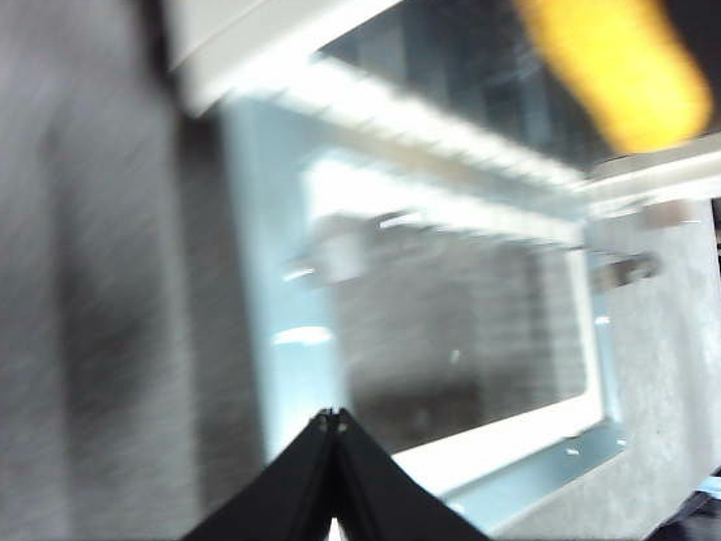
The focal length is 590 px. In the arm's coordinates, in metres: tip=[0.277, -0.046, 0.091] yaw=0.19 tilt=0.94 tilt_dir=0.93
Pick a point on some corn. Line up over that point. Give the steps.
Corn: at (617, 72)
Spot straight below the gripper: (130, 450)
Offset right in the picture ≈ 0.162 m
Offset up in the picture ≈ 0.158 m
Picture right, in the arm's axes = (cos(yaw), sin(yaw)) = (cos(0.19), sin(0.19)) = (0.982, 0.189)
Picture up, in the arm's axes = (-sin(yaw), cos(yaw)) = (-0.189, 0.982)
Move = offset right × picture right + offset up × picture up = 0.162 × (0.982, 0.189) + 0.158 × (-0.189, 0.982) = (0.129, 0.186) m
Target = tip + move = (0.277, -0.046) + (0.129, 0.186) = (0.406, 0.140) m
Length of the move = √(0.129² + 0.186²) = 0.226 m
Lined up before the move (within 0.02 m)? 0.226 ≥ 0.02, so no
